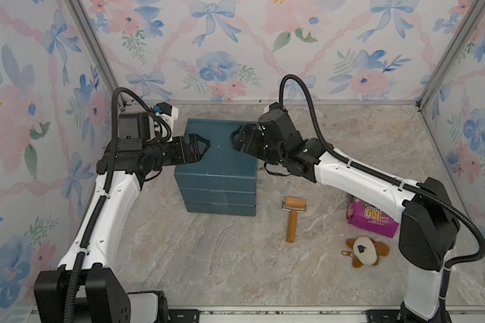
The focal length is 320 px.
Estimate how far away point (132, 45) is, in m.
1.08
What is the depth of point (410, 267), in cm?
57.7
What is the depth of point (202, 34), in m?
1.05
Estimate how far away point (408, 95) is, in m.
1.26
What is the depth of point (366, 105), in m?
1.24
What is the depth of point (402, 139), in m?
1.13
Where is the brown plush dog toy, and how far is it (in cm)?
(365, 252), 84.2 cm
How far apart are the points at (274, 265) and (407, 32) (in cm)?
84.8
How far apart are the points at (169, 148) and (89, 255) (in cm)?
31.5
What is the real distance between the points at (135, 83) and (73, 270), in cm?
90.1
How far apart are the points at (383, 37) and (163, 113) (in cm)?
77.6
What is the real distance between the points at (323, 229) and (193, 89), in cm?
70.2
